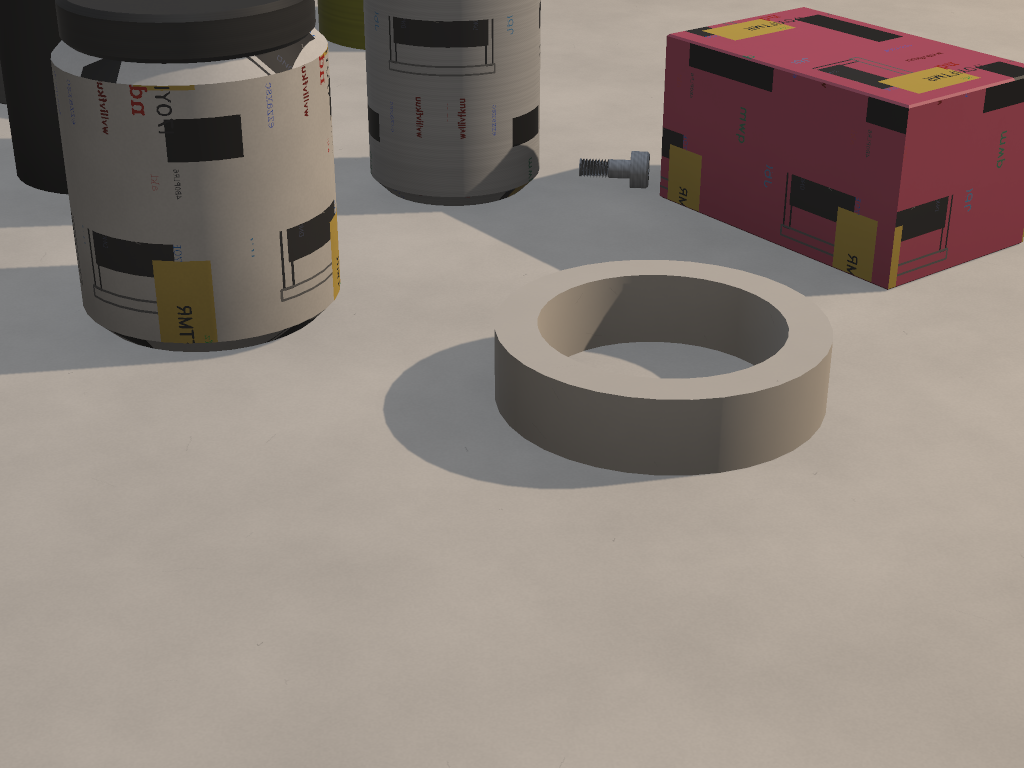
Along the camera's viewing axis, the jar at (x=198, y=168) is 48.4 centimeters out.
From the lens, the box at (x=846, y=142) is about 56.0 centimeters away.
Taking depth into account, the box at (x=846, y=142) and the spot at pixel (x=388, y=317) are 17.3 centimeters apart.
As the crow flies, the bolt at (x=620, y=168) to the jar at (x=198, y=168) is 22.3 centimeters.
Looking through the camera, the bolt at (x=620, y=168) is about 65.5 centimeters away.
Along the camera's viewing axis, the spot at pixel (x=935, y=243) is 57.0 centimeters out.
